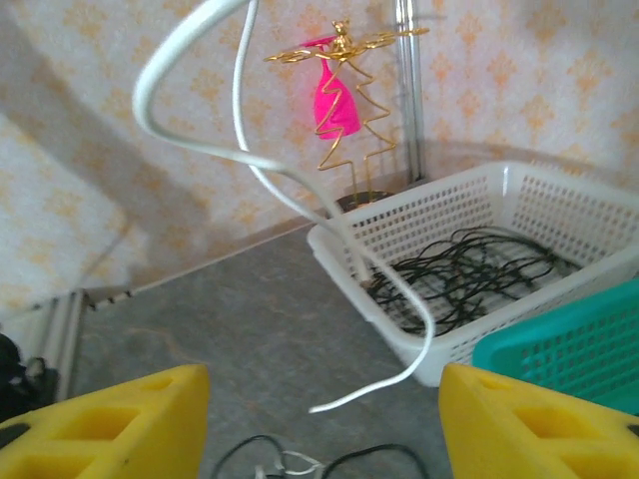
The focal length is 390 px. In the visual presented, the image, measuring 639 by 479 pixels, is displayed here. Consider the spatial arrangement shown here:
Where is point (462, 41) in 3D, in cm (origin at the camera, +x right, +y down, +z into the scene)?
(24.2, -33.9, 67.3)

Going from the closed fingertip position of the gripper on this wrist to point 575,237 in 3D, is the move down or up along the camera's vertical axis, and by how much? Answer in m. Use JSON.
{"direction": "up", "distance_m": 0.034}

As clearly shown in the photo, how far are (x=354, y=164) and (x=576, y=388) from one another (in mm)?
608

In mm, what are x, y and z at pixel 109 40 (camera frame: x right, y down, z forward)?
(-323, -296, 583)

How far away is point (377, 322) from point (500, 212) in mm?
360

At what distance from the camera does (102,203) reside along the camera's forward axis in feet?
2.182

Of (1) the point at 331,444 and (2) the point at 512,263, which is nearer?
(1) the point at 331,444

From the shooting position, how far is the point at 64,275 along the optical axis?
684 mm

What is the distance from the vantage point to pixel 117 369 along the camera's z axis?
0.503 meters

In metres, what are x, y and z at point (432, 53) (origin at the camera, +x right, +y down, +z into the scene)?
(0.211, -0.353, 0.748)

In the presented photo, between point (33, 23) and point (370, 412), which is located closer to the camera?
point (370, 412)

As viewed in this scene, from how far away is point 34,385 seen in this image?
440 mm

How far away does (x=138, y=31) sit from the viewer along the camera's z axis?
594 mm

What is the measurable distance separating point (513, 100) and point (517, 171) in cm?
13.4

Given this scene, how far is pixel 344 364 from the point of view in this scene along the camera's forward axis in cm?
44.4

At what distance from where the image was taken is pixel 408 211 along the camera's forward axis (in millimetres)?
556

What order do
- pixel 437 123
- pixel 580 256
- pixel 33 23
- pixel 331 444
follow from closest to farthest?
pixel 331 444, pixel 580 256, pixel 33 23, pixel 437 123

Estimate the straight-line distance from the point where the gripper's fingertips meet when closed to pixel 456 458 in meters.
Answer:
0.033

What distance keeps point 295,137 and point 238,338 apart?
1.379 feet

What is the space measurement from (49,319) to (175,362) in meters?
0.294

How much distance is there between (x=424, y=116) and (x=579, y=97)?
340 millimetres

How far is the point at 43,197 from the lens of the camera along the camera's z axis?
0.625 meters

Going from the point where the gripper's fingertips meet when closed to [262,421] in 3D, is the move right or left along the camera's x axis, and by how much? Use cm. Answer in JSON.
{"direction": "left", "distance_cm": 6.4}

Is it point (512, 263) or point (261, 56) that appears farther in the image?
point (261, 56)

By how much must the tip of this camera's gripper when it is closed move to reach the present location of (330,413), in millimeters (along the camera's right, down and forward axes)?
(7, 144, 299)

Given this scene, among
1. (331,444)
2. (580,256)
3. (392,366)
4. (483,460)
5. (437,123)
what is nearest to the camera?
(483,460)

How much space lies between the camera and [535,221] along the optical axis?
21.94 inches
